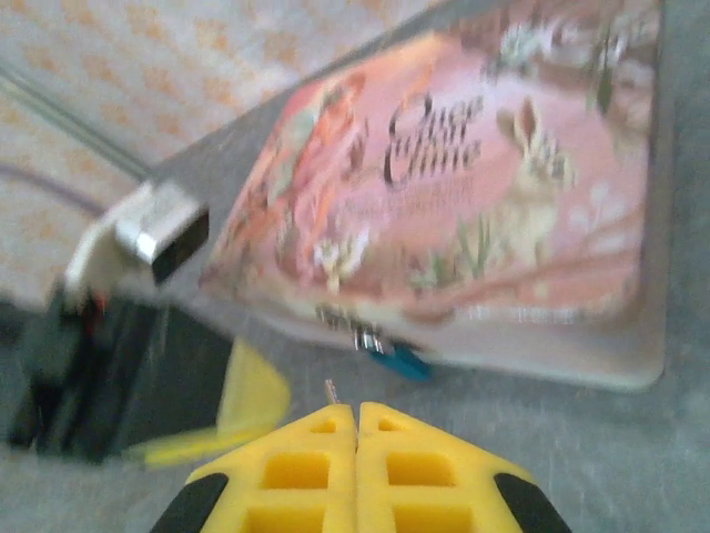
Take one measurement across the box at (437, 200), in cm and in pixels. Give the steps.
Real span ≈ 18.7 cm
Edge pixels: (431, 362), (445, 31)
Apparent span = √((445 − 431)² + (362 − 31)²) = 331 px
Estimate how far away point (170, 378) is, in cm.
16.5
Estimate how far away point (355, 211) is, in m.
0.219
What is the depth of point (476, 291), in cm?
15.5
